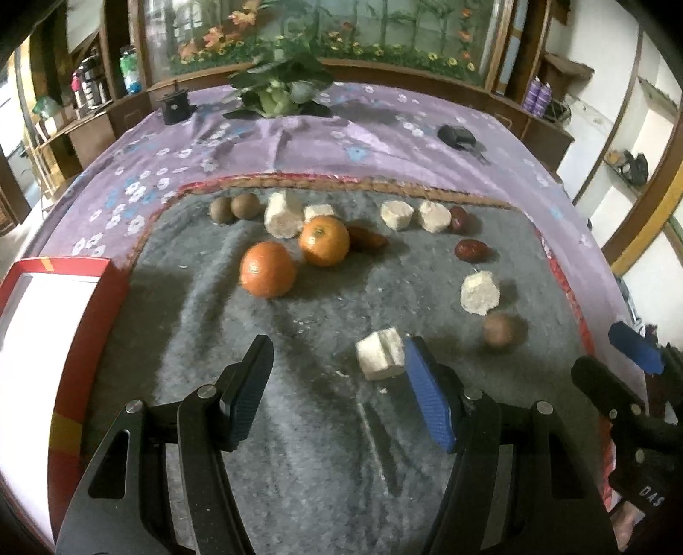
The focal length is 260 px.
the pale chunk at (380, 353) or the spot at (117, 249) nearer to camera The pale chunk at (380, 353)
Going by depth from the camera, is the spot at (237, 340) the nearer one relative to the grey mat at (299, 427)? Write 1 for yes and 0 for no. 0
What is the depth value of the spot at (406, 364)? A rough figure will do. Around 11 cm
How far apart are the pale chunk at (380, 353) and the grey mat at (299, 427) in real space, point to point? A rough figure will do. Around 6 cm
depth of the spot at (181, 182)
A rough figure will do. Around 24 cm
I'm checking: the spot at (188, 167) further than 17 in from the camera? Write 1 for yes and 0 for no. 0
